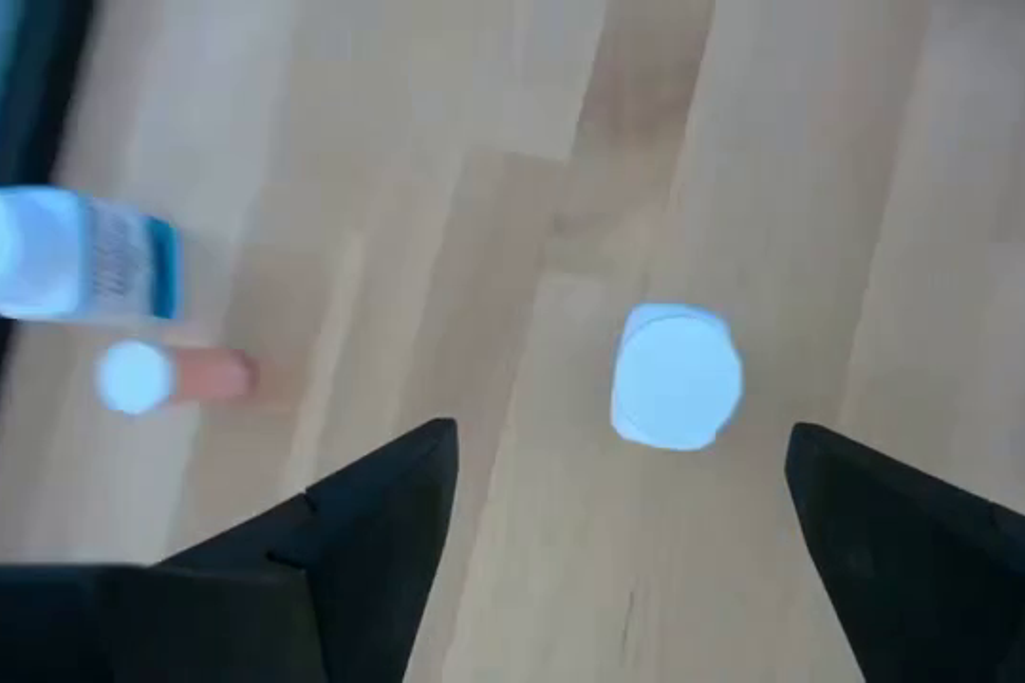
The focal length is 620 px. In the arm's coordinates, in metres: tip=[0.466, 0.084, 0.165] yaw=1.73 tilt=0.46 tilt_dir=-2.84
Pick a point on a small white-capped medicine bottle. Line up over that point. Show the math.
Small white-capped medicine bottle: at (67, 258)
Spot straight below the gripper: (621, 435)
Error right in the image ≈ -0.203 m
Error up in the image ≈ 0.064 m
Image right, in the arm's axes = (cos(yaw), sin(yaw)) = (cos(1.73), sin(1.73)) = (-0.159, 0.987)
Image up, in the arm's axes = (-sin(yaw), cos(yaw)) = (-0.987, -0.159)
Move = error right · image right + error up · image up = -0.203 · (-0.159, 0.987) + 0.064 · (-0.987, -0.159) = (-0.031, -0.211) m
Target = tip + move = (0.466, 0.084) + (-0.031, -0.211) = (0.435, -0.127) m
Distance to move = √((-0.031)² + (-0.211)²) = 0.213 m
Lined up before the move (within 0.02 m)? 0.213 ≥ 0.02, so no
